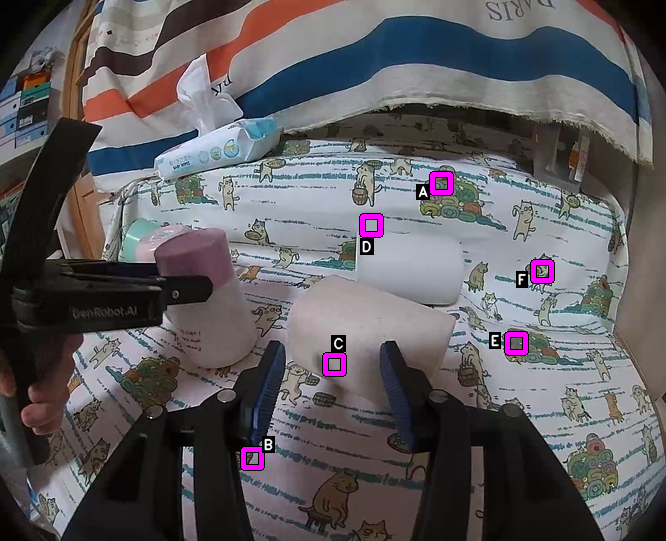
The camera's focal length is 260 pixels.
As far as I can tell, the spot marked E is 21.3cm from the camera.
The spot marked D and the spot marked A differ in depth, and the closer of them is the spot marked A.
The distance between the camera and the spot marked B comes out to 13.4cm.
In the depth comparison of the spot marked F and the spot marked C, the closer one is the spot marked C.
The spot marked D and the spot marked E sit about 21.4cm from each other.
